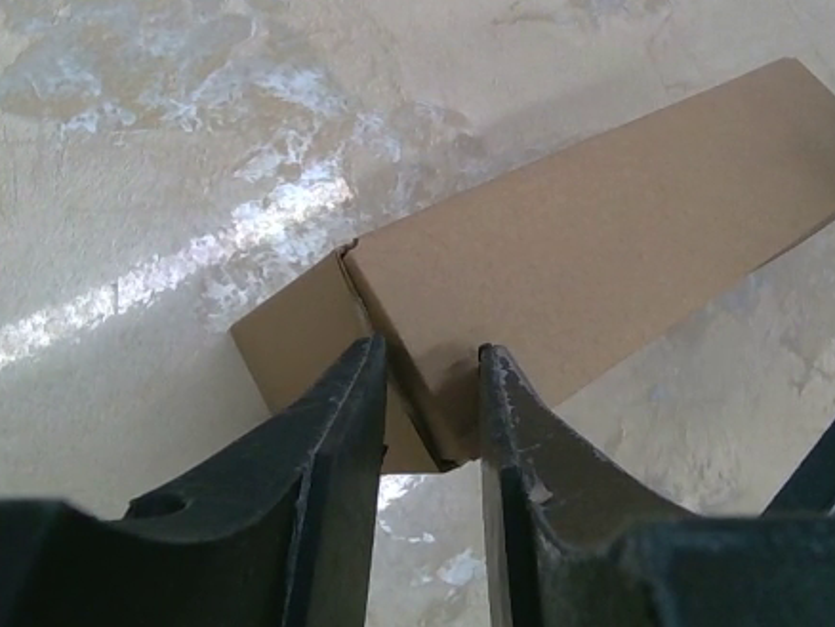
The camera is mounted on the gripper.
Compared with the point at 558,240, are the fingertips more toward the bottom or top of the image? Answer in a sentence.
The fingertips are nearer the bottom of the image than the point at 558,240.
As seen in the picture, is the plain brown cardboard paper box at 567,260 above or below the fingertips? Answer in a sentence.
The plain brown cardboard paper box at 567,260 appears above the fingertips in the picture.
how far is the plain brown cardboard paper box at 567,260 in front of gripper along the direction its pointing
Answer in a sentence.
To be level with the plain brown cardboard paper box at 567,260, the gripper must still advance 1.2 inches.
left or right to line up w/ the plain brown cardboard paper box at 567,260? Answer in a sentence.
With the gripper as reference, the plain brown cardboard paper box at 567,260 sits to the right.
